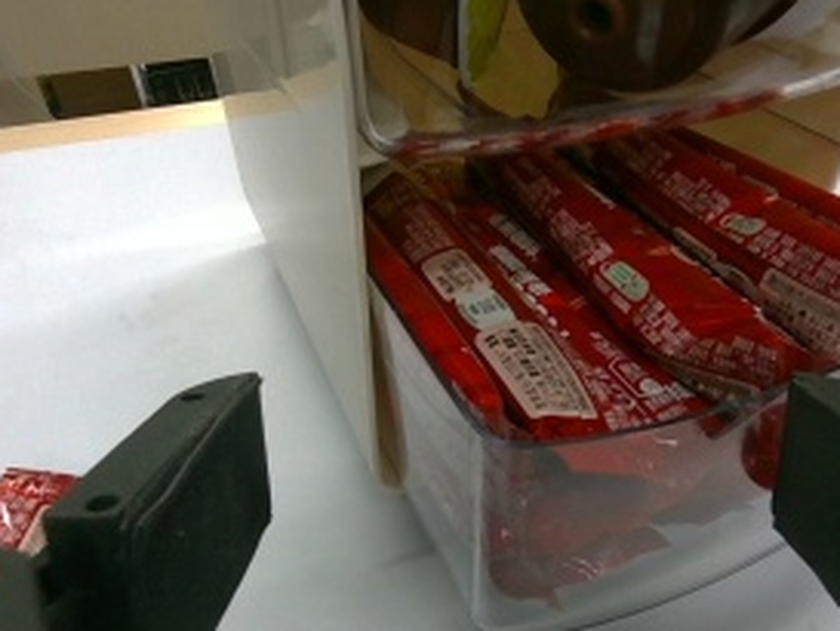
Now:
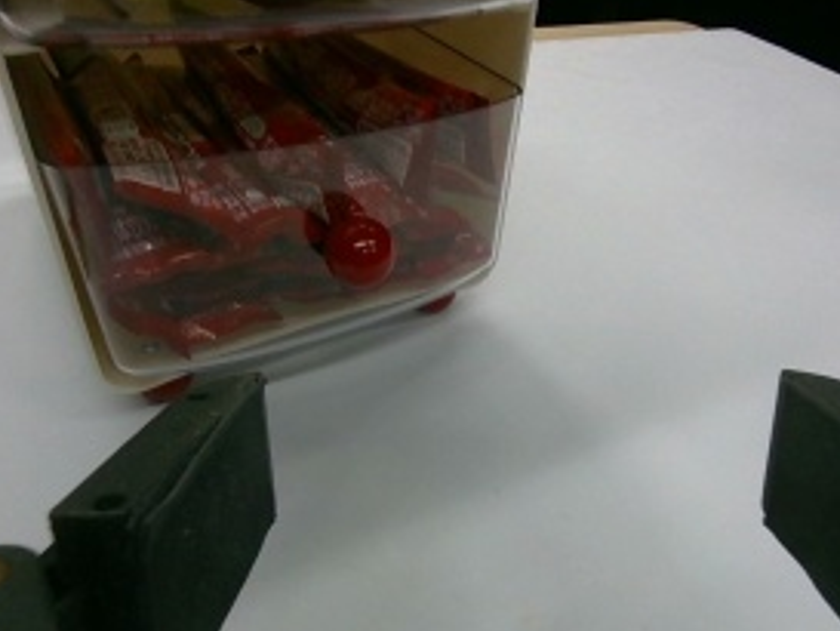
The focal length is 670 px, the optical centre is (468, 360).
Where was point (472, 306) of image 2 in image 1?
hidden
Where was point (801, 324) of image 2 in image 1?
out of view
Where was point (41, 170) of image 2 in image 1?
[367, 282]
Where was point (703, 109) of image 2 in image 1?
out of view
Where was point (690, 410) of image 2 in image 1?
out of view
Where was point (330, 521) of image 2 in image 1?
out of view
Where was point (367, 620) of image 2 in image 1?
out of view
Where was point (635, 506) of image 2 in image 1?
out of view
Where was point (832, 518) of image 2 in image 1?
on the gripper
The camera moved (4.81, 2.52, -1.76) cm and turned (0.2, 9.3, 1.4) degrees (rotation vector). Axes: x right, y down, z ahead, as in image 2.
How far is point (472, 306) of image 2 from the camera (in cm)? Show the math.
Same point in image 1: hidden, so can't triangulate
Depth by eye ≈ 24.5 cm
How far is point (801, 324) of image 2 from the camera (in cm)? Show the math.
Same point in image 1: out of view, so can't triangulate
Depth by eye ≈ 25.8 cm
